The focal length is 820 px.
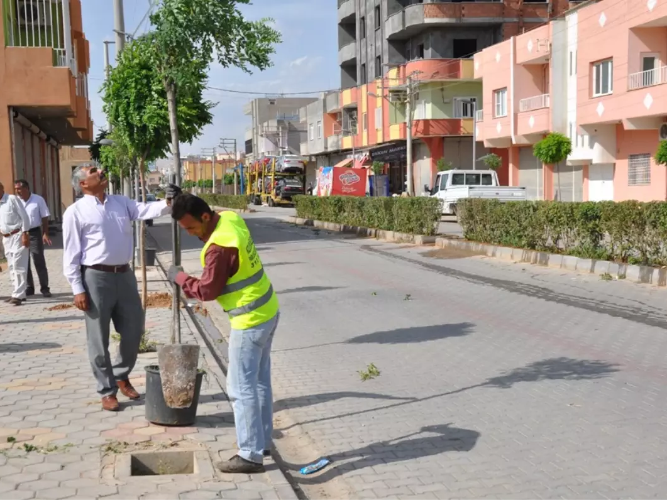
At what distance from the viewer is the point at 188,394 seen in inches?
228

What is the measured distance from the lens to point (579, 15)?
110 ft

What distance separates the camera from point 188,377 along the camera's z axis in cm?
577

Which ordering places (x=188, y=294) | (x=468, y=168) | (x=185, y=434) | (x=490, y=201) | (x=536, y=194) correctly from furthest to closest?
1. (x=468, y=168)
2. (x=536, y=194)
3. (x=490, y=201)
4. (x=185, y=434)
5. (x=188, y=294)

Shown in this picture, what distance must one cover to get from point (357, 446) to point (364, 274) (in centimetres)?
1020

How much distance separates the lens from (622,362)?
7.80 meters

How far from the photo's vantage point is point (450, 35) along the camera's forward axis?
160 feet

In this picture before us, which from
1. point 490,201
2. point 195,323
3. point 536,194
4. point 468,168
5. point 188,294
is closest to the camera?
point 188,294

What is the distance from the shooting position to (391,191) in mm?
55988

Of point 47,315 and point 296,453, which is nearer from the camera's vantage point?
point 296,453

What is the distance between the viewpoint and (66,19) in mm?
21345

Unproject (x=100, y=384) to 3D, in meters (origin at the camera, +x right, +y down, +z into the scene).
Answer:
(-1.80, 1.05, 6.30)

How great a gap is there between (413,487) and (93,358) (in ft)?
9.15

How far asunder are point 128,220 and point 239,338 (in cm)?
203

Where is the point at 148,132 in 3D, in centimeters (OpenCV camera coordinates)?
(-307, -195, 1349)

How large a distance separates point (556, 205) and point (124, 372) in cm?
1118

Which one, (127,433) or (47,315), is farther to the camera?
(47,315)

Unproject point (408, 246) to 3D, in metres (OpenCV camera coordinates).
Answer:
(1.97, -0.09, 21.54)

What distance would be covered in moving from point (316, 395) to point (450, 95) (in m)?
43.0

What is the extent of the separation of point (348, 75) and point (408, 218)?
142ft

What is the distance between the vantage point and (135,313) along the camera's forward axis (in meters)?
6.37

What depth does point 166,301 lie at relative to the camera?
491 inches

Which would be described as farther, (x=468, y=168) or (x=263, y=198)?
(x=263, y=198)
